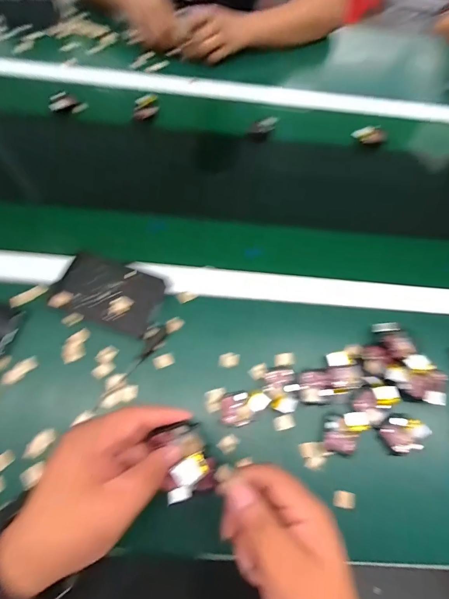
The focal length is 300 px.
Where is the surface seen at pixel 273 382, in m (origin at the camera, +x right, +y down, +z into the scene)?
(0.062, 0.105, 0.379)

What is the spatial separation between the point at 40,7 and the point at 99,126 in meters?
0.33

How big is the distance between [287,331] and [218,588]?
32.3 centimetres

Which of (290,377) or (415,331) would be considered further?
(415,331)

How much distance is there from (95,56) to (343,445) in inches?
34.48

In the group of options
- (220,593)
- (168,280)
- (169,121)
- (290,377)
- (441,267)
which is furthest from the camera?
(441,267)

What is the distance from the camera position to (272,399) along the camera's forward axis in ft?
1.20

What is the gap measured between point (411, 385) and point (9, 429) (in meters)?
0.49

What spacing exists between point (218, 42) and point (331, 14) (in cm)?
30.9

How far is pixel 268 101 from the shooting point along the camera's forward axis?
27.59 inches

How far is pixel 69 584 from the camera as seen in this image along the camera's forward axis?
0.22 metres

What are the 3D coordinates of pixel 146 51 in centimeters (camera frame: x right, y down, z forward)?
(-16.8, -53.4, 64.7)

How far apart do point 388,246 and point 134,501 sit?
4.079 feet

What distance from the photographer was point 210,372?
47.9cm

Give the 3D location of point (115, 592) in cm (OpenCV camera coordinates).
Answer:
(-8.8, 23.7, 24.3)

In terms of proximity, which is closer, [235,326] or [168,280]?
[168,280]

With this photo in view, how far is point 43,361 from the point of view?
38.3 centimetres

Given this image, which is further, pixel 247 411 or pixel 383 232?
pixel 383 232

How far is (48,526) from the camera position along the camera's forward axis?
197 millimetres

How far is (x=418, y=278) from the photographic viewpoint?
1127mm

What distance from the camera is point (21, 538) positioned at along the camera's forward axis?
19.7 cm

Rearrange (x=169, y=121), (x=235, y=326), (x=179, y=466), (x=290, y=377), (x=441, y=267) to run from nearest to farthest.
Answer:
(x=179, y=466), (x=290, y=377), (x=235, y=326), (x=169, y=121), (x=441, y=267)

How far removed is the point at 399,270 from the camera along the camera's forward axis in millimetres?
1165
